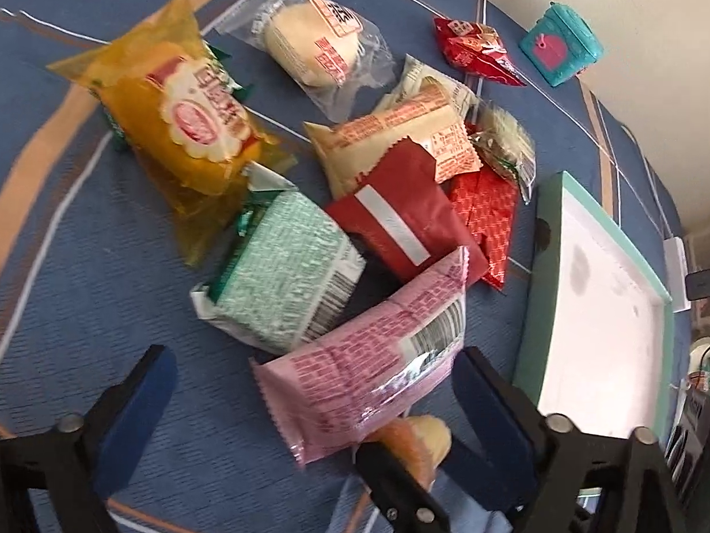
The green packet at [285, 280] narrower than 3.4 centimetres?
A. Yes
B. No
B
relative to the green packet at [285, 280], is the pink packet at [336, 389] down or up in the photo
A. down
B. up
A
